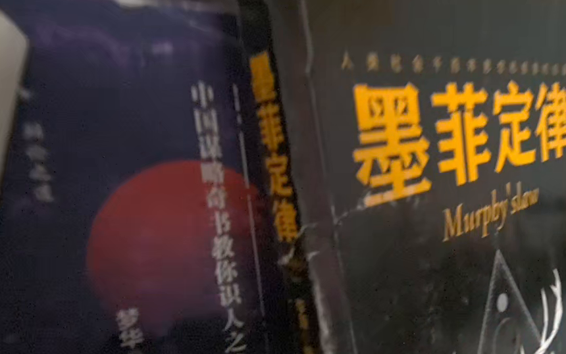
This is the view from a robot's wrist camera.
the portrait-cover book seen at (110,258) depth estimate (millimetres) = 111
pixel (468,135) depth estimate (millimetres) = 126
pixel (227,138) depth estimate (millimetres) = 116
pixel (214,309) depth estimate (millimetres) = 116
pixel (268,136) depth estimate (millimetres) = 104
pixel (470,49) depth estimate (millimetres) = 128
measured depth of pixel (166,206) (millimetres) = 113
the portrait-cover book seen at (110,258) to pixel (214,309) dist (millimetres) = 25
